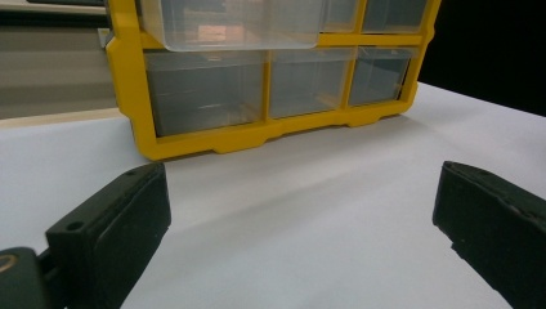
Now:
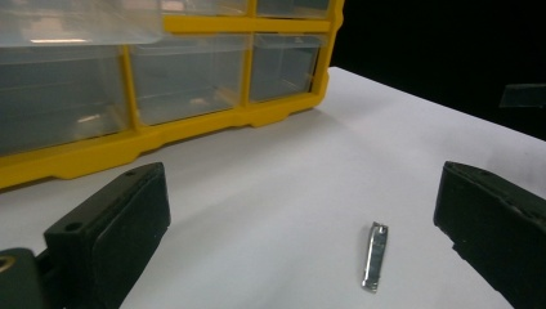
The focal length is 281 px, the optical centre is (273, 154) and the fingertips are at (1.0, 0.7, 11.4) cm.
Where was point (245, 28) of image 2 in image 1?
[351, 43]
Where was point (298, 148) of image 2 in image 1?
[391, 145]
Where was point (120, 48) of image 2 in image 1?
[267, 57]
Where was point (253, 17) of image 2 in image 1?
[358, 33]
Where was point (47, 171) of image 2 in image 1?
[209, 146]
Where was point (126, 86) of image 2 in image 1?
[263, 87]
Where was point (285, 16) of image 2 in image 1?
[383, 32]
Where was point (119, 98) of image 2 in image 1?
[253, 97]
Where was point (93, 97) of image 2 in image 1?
[229, 98]
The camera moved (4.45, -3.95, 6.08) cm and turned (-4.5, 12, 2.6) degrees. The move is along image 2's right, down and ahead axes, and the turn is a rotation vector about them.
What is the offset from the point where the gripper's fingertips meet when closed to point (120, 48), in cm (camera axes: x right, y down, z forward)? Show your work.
In image 1: (267, 57)
Lens distortion: small
With the camera's turn undone = (267, 57) rotated by (4.5, -12, -2.6) degrees = (201, 30)
Parallax in x = 201 - 120 = 81 px
Pixels from centre = 201 - 273 = -72 px
Depth = (focal length · move right - pixels from centre · move ahead) / parallax = (281 · 4.45 - (-72) · 6.08) / 81 = (1250.45 - (-437.76)) / 81 = 1688.21 / 81 = 20.8 cm
Right of the camera ≈ -11.4 cm
Down from the camera ≈ -8.0 cm
Offset = (right, down, depth) - fingertips = (-11.4, -8.0, 20.8) - (1.0, 0.7, 11.4) = (-12.4, -8.7, 9.4) cm
Between the fingers? no
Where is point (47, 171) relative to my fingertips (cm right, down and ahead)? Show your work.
In image 1: (209, 146)
Lens distortion: small
With the camera's turn undone = (209, 146) rotated by (4.5, -12, -2.6) degrees = (142, 127)
Parallax in x = 142 - 47 = 95 px
Pixels from centre = 142 - 273 = -131 px
Depth = (focal length · move right - pixels from centre · move ahead) / parallax = (281 · 4.45 - (-131) · 6.08) / 95 = (1250.45 - (-796.48)) / 95 = 2046.93 / 95 = 21.5 cm
Right of the camera ≈ -17.5 cm
Down from the camera ≈ 1.3 cm
Offset = (right, down, depth) - fingertips = (-17.5, 1.3, 21.5) - (1.0, 0.7, 11.4) = (-18.5, 0.6, 10.1) cm
Between the fingers? no
